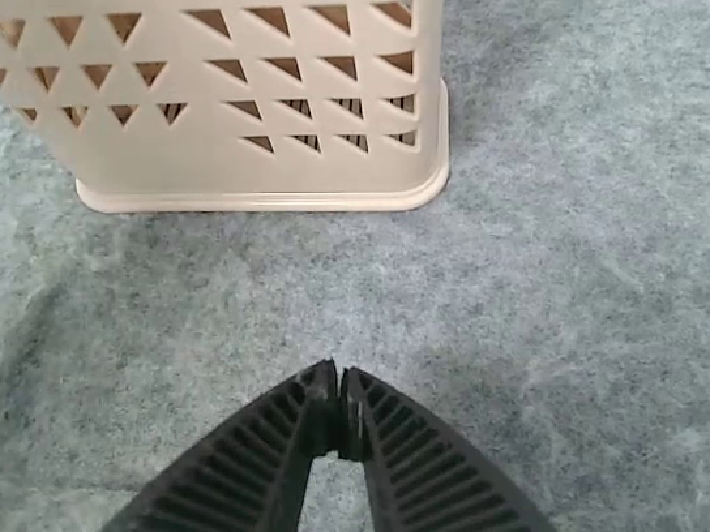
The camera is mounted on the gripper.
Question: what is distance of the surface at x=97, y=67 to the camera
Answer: Approximately 6.6 inches.

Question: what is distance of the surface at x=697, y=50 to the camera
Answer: Approximately 9.1 inches.

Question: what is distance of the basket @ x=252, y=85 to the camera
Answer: Approximately 6.6 inches.

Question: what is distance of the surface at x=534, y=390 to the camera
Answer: Approximately 6.7 inches.

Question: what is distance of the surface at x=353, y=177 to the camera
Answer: Approximately 7.9 inches.

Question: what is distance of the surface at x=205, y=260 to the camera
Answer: Approximately 8.2 inches.

